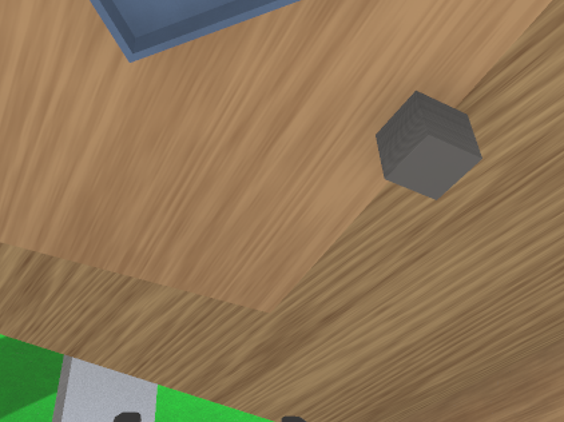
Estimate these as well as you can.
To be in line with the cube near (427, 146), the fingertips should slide 11.8 centimetres right.
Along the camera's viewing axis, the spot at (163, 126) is 46.1 centimetres out.
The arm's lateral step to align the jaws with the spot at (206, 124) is 1.7 centimetres left.
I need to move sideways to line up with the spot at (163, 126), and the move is 4.5 centimetres left.
